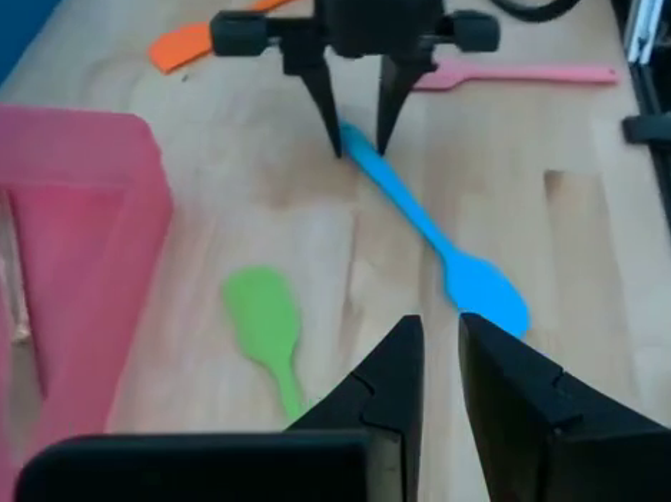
- Looking at this frame, how far are the fingertips from the thin utensil located at 263,311? Roughly is fine.
- roughly 20 centimetres
- For the fingers to point straight at the orange spatula located at 180,46, how much horizontal and vertical travel is needed? Roughly is fine.
- left by 19 centimetres, up by 8 centimetres
- How long is a straight line from the fingertips to the silver metal table knife located at 25,389? Roughly is fine.
- roughly 27 centimetres
